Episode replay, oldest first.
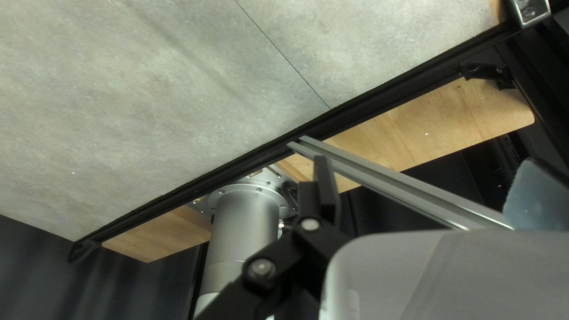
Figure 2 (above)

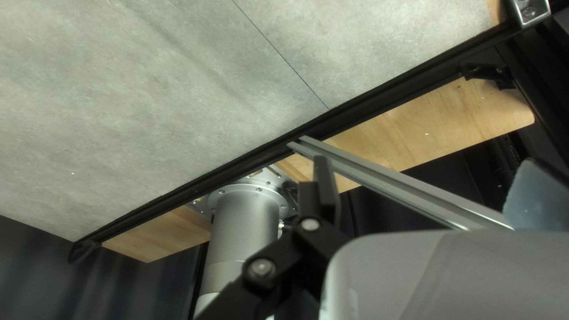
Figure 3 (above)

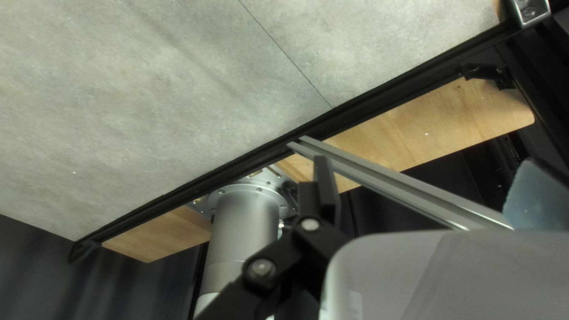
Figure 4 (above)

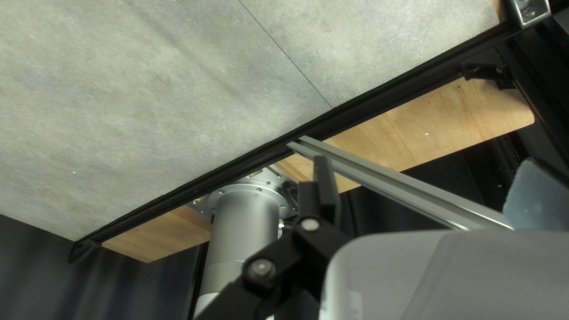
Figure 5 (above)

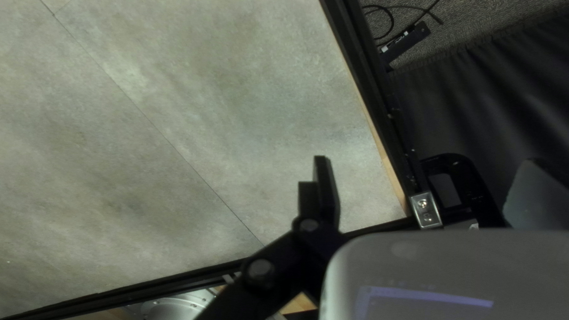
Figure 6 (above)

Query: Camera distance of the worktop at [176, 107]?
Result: About 25.9 cm from the camera.
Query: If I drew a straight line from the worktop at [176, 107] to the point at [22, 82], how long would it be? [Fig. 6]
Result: It's about 12.5 cm.
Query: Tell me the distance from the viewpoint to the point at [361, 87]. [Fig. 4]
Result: It's 32.0 cm away.
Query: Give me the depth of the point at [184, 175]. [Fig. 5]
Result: The depth is 44.5 cm.
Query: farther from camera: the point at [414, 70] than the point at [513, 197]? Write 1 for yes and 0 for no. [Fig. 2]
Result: 1
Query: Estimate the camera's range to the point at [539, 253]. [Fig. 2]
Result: It's roughly 7.4 cm from the lens.
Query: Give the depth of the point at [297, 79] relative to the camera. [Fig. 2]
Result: It's roughly 31.5 cm from the lens.
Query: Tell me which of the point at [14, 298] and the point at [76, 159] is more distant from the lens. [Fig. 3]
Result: It would be the point at [14, 298].
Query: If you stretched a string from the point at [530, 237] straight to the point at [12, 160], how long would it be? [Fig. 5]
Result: roughly 55.8 cm
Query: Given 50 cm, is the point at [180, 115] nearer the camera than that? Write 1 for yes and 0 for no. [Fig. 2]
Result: 1
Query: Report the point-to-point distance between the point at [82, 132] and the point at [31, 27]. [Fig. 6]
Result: Approximately 8.9 cm.
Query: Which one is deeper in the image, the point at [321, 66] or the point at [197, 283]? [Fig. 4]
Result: Looks like the point at [197, 283].
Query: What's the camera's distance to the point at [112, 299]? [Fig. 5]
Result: About 71.4 cm from the camera.
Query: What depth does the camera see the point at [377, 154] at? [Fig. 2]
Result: Close to 40.0 cm.
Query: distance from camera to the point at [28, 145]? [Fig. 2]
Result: 40.8 cm from the camera.
